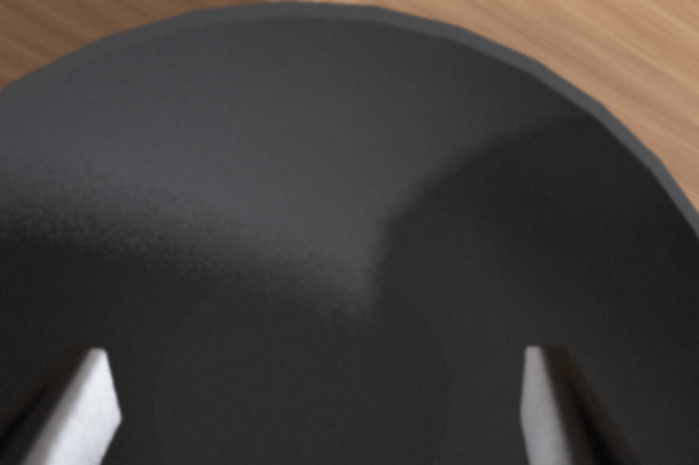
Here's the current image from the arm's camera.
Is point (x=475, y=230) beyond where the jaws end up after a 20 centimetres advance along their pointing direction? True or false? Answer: false
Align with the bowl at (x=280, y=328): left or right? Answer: Left for the bowl at (x=280, y=328).
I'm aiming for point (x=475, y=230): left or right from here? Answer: For point (x=475, y=230), it's right.
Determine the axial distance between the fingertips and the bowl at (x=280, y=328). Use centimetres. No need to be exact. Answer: Estimated 9 centimetres.
